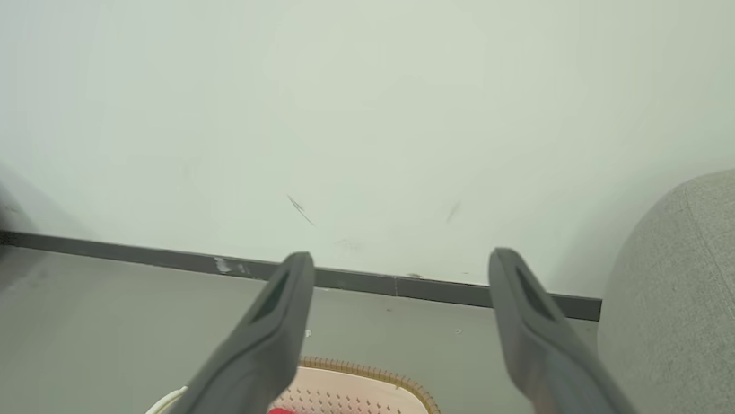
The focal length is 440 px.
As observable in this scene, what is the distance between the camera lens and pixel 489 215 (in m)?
0.64

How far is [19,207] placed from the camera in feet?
3.34

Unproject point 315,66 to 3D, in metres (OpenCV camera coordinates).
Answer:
(-0.066, -0.183, 0.603)

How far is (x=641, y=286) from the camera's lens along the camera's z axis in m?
0.40

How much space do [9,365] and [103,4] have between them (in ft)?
2.04

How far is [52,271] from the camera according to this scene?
3.212 feet

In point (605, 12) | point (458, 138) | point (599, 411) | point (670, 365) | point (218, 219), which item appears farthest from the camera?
point (218, 219)

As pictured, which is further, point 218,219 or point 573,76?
point 218,219

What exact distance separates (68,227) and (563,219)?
1015mm

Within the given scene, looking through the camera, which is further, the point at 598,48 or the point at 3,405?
the point at 3,405

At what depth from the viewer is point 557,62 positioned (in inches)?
19.85

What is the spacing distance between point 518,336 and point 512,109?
509 mm

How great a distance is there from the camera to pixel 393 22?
1.773 ft

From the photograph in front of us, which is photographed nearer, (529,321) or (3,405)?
(529,321)

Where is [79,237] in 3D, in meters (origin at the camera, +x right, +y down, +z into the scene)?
(-0.647, 0.069, 1.005)

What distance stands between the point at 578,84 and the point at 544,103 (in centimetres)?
4.1

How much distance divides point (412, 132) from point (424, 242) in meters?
0.19

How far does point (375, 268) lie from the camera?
772 mm

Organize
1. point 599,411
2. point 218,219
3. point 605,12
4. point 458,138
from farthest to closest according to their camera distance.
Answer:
1. point 218,219
2. point 458,138
3. point 605,12
4. point 599,411

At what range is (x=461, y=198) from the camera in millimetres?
640

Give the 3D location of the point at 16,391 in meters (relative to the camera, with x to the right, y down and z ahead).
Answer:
(-0.572, 0.299, 0.698)

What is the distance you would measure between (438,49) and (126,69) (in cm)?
48.2

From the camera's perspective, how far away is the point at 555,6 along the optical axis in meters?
0.48
